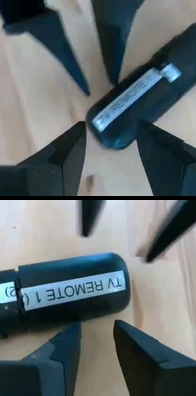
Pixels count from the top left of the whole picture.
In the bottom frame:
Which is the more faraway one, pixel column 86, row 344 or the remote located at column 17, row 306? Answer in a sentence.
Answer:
Comparing pixel column 86, row 344 with the remote located at column 17, row 306, the object at greater depth is pixel column 86, row 344.
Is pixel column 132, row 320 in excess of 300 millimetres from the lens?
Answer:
nope
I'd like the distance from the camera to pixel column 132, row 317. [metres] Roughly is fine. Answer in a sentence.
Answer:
Pixel column 132, row 317 has a depth from the camera of 0.13 metres.
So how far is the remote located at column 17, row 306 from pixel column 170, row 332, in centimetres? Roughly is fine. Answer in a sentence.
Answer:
The estimated distance from pixel column 170, row 332 to the remote located at column 17, row 306 is 10 centimetres.
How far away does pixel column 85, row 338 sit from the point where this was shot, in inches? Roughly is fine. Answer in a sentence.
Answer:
Along the camera's viewing axis, pixel column 85, row 338 is 5 inches out.
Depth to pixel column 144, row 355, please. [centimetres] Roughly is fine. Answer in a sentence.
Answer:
Pixel column 144, row 355 appears at a camera distance of 7 centimetres.
